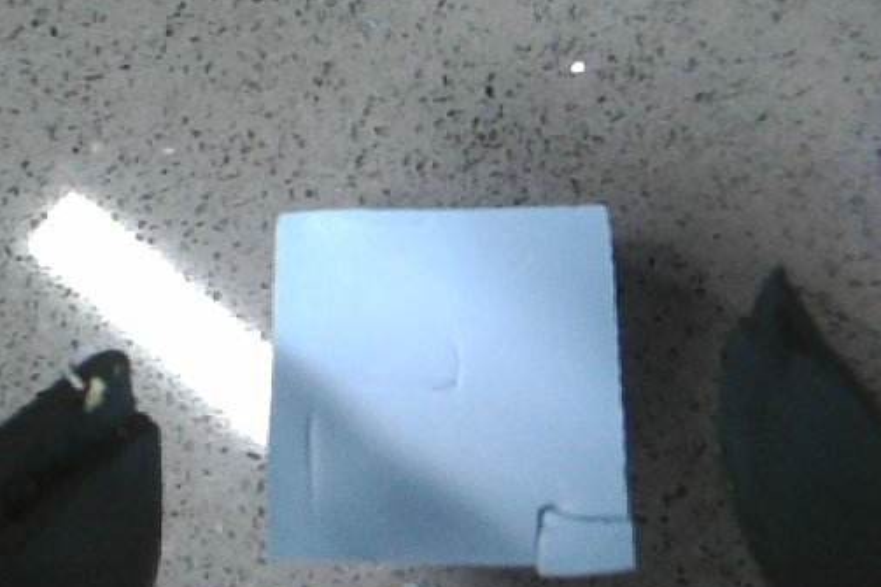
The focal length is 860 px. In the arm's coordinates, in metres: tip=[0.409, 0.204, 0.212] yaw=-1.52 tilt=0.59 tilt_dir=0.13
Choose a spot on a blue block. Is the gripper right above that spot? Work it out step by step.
Blue block: pixel (447, 419)
Going straight down, the gripper lands at: (444, 399)
Error right in the image ~ 0.000 m
Error up in the image ~ -0.003 m
Image right, in the arm's axes = (cos(yaw), sin(yaw)) = (cos(-1.52), sin(-1.52)) = (0.051, -0.999)
Image up, in the arm's axes = (-sin(yaw), cos(yaw)) = (0.999, 0.051)
Move = error right * image right + error up * image up = 0.000 * (0.051, -0.999) + (-0.003) * (0.999, 0.051) = (-0.003, 0.000) m
Target = tip + move = (0.409, 0.204) + (-0.003, 0.000) = (0.406, 0.204) m
Distance to move = sqrt((-0.003)**2 + 0.000**2) = 0.003 m
Lined up (within 0.02 m)? 0.003 < 0.02, so yes
